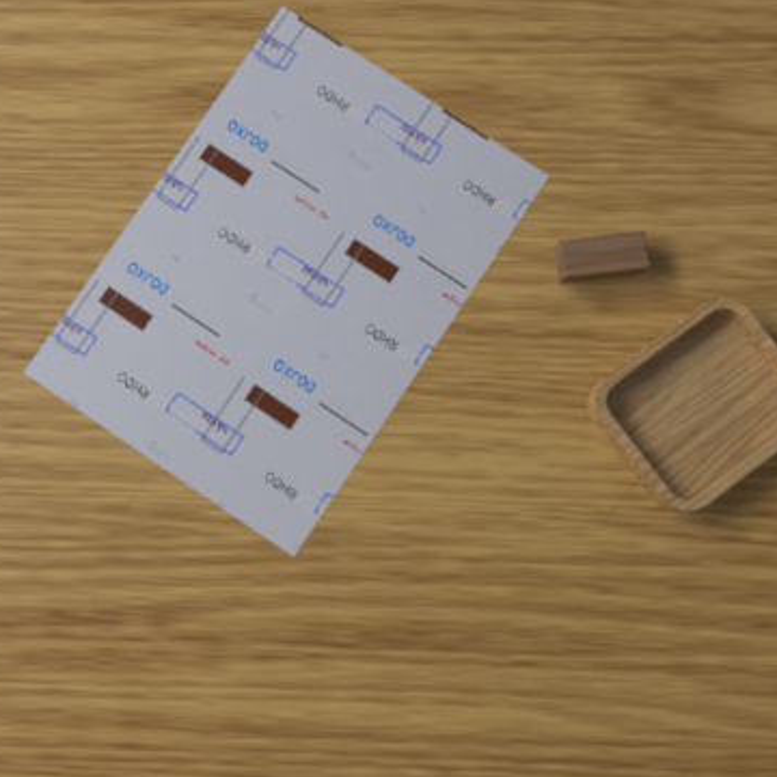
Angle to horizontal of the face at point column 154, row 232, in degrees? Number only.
0

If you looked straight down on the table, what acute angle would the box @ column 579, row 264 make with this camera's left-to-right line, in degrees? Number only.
7

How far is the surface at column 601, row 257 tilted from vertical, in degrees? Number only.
90

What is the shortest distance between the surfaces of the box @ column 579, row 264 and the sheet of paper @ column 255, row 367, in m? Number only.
0.03

